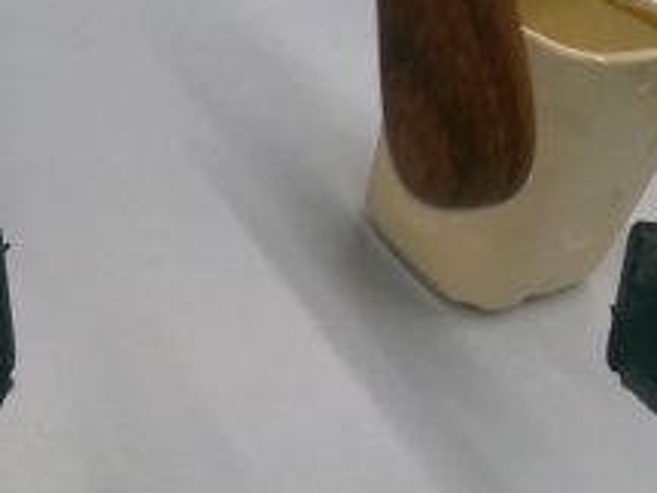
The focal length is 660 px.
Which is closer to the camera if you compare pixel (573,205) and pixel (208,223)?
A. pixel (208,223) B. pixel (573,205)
B

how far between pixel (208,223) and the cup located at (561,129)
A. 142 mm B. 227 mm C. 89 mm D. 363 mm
A

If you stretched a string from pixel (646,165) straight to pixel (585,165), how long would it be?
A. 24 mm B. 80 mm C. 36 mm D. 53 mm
C

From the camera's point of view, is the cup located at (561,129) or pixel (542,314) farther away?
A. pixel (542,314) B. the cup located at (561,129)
A

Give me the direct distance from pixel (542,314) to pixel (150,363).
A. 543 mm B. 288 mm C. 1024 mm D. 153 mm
D

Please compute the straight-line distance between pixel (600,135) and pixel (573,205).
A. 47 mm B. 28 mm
B

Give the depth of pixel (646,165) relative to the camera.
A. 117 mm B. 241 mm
B

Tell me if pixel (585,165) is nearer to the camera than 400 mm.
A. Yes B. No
A

